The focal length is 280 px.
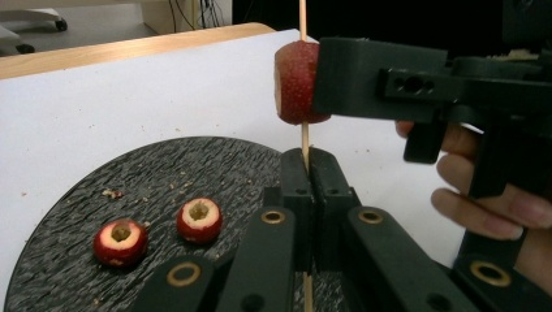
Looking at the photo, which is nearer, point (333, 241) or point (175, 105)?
point (333, 241)

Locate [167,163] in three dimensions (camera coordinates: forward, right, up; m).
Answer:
(0.234, -0.090, -0.006)

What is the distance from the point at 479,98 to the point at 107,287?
204 mm

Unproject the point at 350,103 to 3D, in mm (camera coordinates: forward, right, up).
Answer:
(92, 24, 17)

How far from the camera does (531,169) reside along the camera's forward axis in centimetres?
12.3

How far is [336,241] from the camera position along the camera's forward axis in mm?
77

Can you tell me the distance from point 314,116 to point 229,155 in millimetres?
168

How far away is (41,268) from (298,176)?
0.168 meters

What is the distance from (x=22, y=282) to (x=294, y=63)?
0.598ft

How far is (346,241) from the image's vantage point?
0.071 metres

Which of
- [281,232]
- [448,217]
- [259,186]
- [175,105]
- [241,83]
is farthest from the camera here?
[241,83]

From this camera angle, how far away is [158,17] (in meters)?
1.715

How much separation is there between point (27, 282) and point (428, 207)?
310 mm

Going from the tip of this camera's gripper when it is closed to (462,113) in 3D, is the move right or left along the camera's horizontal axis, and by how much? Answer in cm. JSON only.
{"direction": "right", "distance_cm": 5.4}

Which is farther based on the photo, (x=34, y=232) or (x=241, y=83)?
(x=241, y=83)

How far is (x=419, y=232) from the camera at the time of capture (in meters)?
0.251

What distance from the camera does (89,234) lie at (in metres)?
0.181

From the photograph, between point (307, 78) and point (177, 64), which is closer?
point (307, 78)

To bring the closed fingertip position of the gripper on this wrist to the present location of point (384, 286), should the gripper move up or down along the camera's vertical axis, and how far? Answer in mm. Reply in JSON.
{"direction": "down", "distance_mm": 16}

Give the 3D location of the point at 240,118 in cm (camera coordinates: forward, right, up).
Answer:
(32.3, -4.1, 4.3)

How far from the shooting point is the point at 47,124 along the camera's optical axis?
0.263m

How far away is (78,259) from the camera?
0.554ft

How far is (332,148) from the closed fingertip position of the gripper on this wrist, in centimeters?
20.9

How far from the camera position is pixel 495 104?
9.1 centimetres

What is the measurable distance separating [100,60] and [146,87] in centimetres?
11.3

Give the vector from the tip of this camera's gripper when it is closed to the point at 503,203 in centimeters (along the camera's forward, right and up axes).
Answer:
(1.0, 9.1, -1.4)

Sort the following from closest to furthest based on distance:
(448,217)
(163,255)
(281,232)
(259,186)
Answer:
(281,232) → (448,217) → (163,255) → (259,186)
